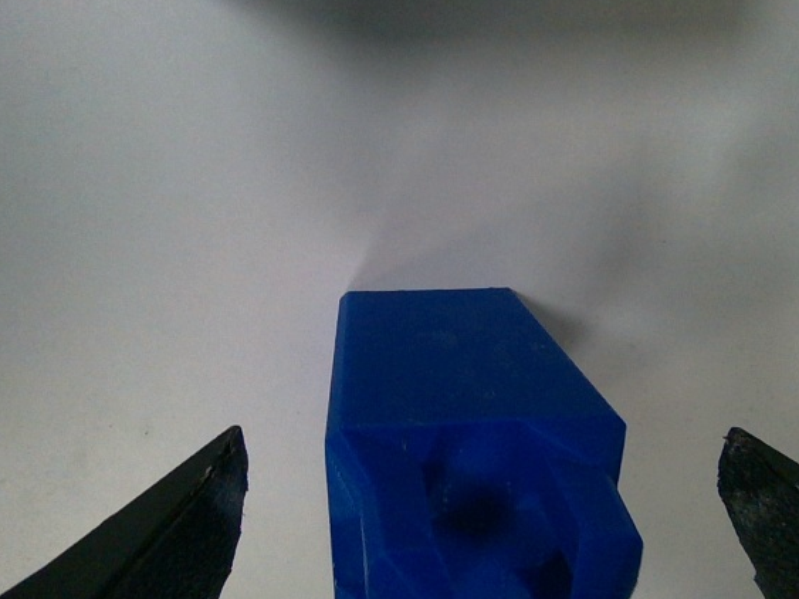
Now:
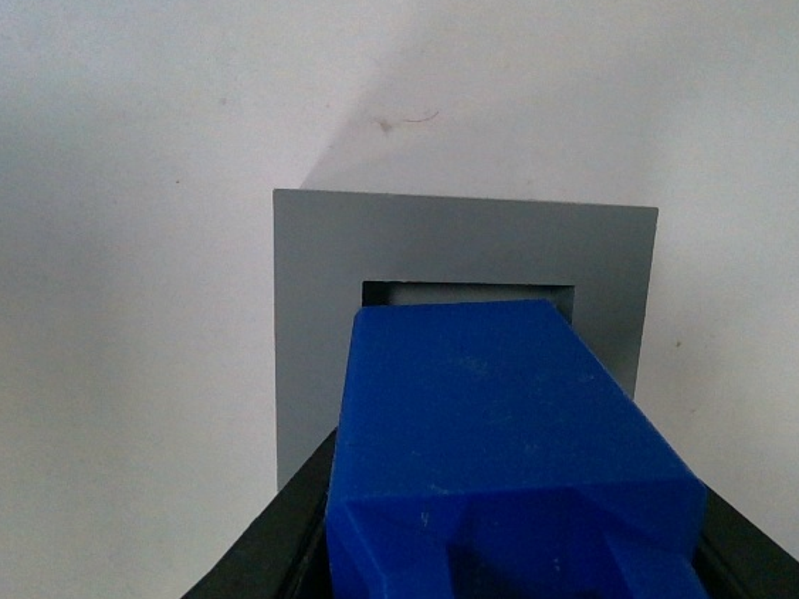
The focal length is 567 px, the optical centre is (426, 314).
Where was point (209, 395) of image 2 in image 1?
out of view
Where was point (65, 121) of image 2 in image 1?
out of view
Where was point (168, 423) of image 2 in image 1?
out of view
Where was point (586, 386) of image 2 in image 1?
on the gripper
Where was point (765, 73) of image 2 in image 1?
out of view
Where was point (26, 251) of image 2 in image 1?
out of view
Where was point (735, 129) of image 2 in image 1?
out of view
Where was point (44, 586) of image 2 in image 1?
out of view
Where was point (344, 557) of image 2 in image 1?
on the gripper
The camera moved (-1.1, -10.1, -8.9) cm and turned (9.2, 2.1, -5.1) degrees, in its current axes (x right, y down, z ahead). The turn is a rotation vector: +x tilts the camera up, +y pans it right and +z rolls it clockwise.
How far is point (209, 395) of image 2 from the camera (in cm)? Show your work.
Match in image 1: out of view, so can't triangulate
Estimated depth ≈ 21.0 cm
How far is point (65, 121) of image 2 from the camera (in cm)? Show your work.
Match in image 1: out of view, so can't triangulate
Estimated depth ≈ 18.6 cm
